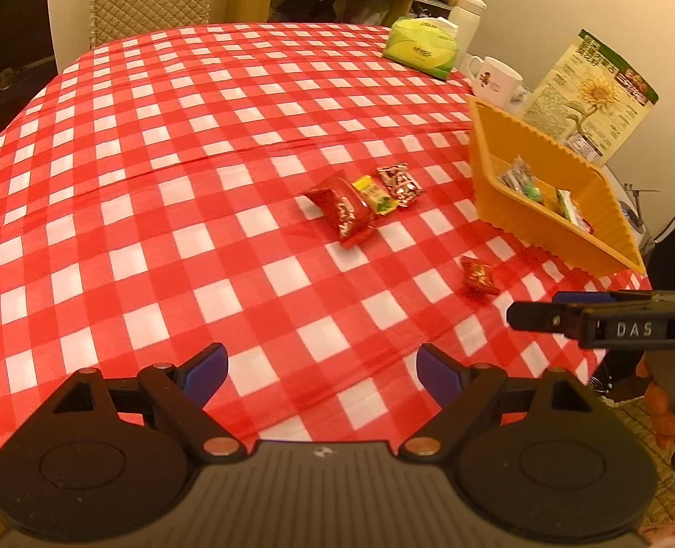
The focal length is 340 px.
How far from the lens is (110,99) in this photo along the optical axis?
33.4 centimetres

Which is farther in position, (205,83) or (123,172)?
(205,83)

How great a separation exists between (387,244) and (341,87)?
11.42 inches

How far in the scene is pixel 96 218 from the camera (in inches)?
9.41

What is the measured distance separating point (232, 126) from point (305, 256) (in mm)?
188

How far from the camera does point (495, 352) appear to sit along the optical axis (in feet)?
0.892

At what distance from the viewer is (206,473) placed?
0.050 meters

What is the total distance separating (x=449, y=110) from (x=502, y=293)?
35.1cm

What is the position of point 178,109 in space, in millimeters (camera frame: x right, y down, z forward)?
(-188, -196, 346)

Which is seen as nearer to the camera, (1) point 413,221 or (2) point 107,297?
(2) point 107,297

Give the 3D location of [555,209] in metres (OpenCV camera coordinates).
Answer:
(0.320, -0.092, 0.424)

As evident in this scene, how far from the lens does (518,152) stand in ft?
1.442

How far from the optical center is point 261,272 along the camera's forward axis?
0.259m

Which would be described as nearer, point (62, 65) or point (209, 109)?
point (209, 109)

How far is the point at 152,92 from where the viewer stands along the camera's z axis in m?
0.356

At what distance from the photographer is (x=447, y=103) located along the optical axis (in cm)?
51.8

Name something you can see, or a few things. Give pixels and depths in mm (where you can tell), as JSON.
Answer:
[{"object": "lone red candy", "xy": [478, 275], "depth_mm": 289}, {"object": "dark red-white candy", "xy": [399, 185], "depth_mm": 335}, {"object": "yellow-green candy", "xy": [372, 195]}, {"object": "red packet", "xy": [342, 209], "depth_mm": 277}, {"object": "orange tray", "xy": [557, 230], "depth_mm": 323}]

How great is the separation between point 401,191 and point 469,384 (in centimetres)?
27.2
